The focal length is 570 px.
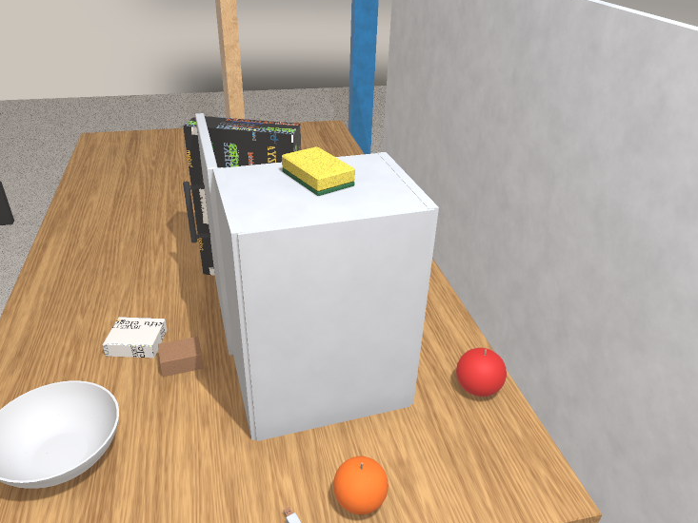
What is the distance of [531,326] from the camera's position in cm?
115.6

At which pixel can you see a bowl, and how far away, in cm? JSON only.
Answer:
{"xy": [49, 435], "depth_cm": 79.6}

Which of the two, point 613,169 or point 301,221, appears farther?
point 613,169

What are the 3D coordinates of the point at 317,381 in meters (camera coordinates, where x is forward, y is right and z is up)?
(0.776, -0.043, -0.165)

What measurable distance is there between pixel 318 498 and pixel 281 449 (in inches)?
3.72

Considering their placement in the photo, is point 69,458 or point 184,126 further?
point 184,126

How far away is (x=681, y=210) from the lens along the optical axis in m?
0.75

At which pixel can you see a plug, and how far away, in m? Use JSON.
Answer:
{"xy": [292, 520], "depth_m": 0.688}

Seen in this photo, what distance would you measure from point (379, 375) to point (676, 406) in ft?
1.37

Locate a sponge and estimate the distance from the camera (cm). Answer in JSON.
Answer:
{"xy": [318, 170], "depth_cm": 70.8}

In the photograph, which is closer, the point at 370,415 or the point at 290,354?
the point at 290,354

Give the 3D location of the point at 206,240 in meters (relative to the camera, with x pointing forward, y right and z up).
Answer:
(1.103, -0.278, 0.042)

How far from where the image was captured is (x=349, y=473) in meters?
0.69

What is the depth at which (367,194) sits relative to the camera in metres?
0.71

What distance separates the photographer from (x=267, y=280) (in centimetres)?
66.3

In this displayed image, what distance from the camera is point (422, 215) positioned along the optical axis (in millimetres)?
681

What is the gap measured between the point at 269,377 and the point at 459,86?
3.066 feet

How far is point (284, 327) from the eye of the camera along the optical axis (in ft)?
2.32

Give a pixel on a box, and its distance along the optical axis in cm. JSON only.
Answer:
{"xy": [135, 338], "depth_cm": 94.1}

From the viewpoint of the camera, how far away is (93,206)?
1379 mm

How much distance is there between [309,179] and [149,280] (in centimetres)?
56.5
